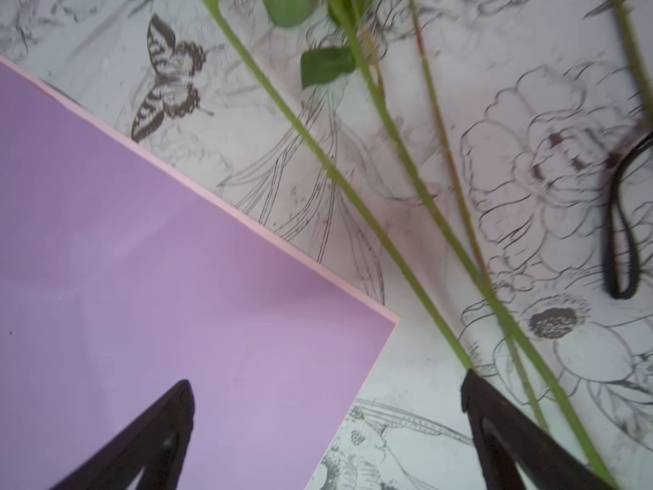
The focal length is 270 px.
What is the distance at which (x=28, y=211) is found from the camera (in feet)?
0.712

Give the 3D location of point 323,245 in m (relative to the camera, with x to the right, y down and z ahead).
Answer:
(-0.002, 0.000, 0.171)

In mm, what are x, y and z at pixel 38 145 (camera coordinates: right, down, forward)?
(-227, -73, 217)

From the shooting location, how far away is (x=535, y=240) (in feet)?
0.487

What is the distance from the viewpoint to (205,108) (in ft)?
0.623

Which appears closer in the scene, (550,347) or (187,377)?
(550,347)

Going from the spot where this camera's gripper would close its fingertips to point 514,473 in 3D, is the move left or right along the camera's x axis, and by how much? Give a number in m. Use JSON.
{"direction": "right", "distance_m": 0.054}

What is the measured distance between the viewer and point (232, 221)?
0.602 ft

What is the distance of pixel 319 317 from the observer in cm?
17.0

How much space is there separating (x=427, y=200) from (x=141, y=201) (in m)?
0.195

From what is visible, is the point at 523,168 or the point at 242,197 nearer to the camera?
the point at 523,168

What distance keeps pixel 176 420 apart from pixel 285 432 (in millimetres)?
106

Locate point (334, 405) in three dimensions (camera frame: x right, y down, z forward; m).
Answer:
(0.005, 0.090, 0.167)

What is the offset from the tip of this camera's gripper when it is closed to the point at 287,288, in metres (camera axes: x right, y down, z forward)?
(-0.025, -0.023, 0.079)

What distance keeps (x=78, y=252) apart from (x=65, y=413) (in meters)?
0.109

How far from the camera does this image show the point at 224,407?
18.0cm

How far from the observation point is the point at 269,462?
17.3cm

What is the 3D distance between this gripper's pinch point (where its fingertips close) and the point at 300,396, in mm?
86

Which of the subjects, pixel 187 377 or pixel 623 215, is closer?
pixel 623 215

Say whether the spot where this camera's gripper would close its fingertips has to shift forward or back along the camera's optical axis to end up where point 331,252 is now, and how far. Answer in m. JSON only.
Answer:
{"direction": "forward", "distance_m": 0.074}

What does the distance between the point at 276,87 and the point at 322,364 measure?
168 millimetres

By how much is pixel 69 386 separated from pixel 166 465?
0.615ft

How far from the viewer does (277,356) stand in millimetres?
174

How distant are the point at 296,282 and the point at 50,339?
19.5cm

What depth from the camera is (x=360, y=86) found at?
0.170m
